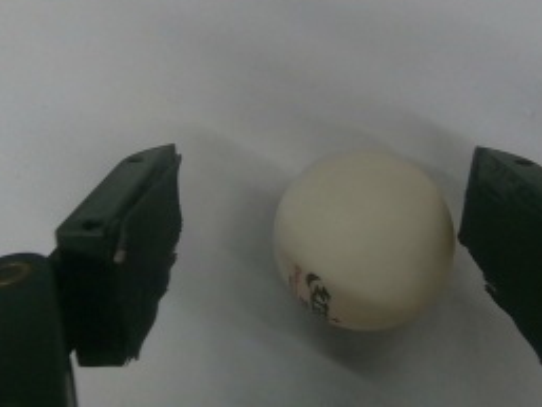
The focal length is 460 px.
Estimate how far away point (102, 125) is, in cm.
13.5
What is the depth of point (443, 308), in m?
0.120
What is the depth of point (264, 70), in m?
0.139
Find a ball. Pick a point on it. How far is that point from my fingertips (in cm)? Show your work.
Where the fingertips would meet: pixel (311, 180), depth: about 11.2 cm
Ball: pixel (361, 237), depth: about 8.8 cm
Ahead = object depth - fingertip depth = 8.8 - 11.2 = -2.4 cm
Right of the fingertips: about 0.8 cm
Down from the fingertips: about 1.0 cm
Straight-line distance = sqrt(ahead^2 + right^2 + down^2) = sqrt((-2.4)^2 + 0.8^2 + 1.0^2) = 2.7 cm
